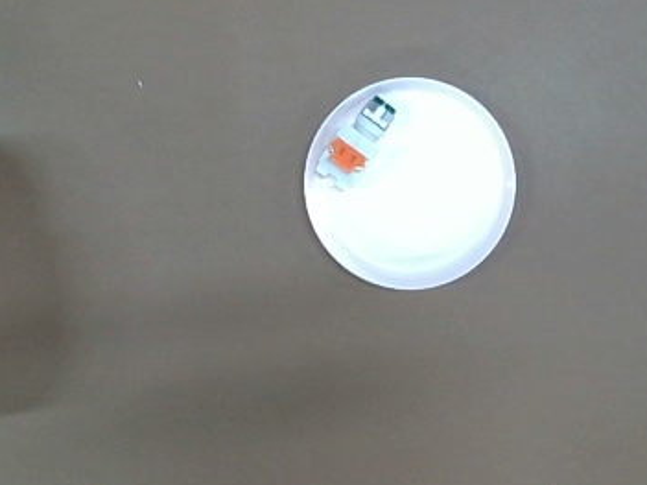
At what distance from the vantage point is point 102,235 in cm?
67.4

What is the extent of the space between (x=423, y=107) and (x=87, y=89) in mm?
303

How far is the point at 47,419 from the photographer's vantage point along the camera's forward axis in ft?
2.282

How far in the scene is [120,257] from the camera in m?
0.674

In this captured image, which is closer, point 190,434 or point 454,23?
point 454,23

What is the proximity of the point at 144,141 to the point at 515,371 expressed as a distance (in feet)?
1.301

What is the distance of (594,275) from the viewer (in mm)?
624

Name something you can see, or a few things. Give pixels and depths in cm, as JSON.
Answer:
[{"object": "pink plate", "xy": [435, 220], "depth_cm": 63.2}]

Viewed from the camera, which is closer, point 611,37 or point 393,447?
point 611,37

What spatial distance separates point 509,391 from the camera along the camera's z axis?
0.642 m

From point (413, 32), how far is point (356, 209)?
0.537ft

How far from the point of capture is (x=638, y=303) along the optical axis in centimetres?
62.1

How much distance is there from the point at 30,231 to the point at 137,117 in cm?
14.7

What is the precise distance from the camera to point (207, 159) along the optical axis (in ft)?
2.152

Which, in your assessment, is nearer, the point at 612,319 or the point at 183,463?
the point at 612,319

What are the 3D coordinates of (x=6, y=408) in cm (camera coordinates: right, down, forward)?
(-29.9, 15.8, 69.9)

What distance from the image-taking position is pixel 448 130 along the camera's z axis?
0.623m

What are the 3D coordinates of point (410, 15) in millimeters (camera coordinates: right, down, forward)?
(77, -199, 624)
